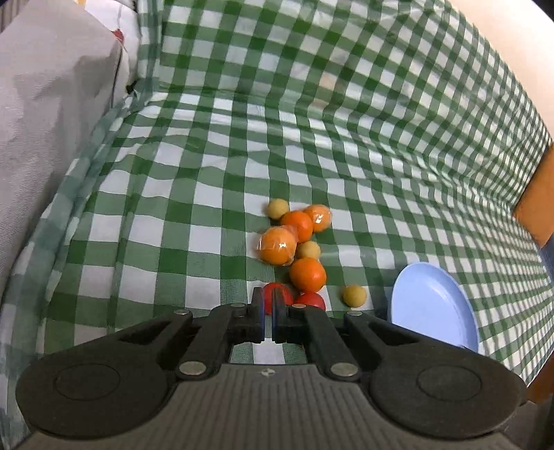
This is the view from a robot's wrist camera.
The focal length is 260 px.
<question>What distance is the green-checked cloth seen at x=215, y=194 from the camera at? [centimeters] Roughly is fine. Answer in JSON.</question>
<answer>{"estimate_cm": 30}</answer>
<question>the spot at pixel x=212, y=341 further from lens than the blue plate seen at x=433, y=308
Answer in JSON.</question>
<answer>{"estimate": false}</answer>
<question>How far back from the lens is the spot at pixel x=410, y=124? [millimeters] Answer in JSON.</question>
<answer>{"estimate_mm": 516}</answer>
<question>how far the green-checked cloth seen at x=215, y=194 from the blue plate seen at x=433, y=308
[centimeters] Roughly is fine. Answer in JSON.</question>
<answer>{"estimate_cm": 34}</answer>
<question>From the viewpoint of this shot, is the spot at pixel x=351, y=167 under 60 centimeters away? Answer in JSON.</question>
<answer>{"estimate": true}</answer>
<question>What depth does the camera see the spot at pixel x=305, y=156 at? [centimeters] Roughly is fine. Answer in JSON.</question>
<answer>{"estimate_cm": 41}</answer>
